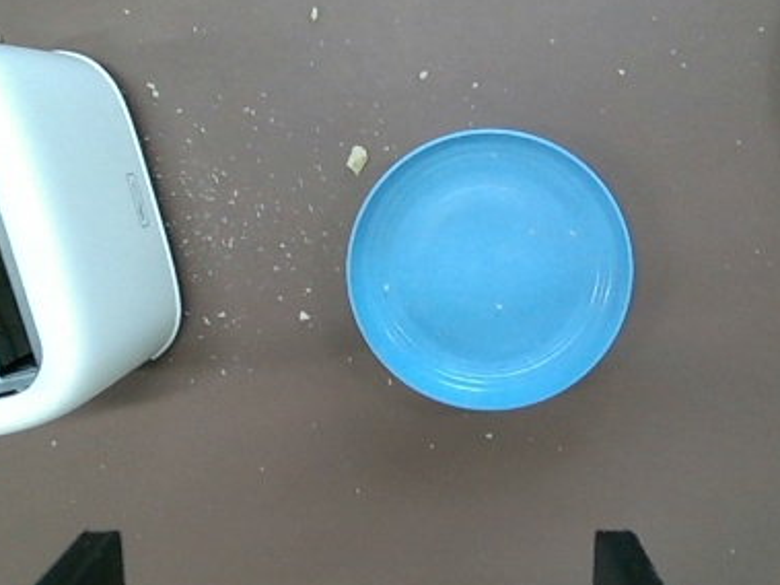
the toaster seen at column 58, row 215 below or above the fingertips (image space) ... above
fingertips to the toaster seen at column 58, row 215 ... 34 centimetres
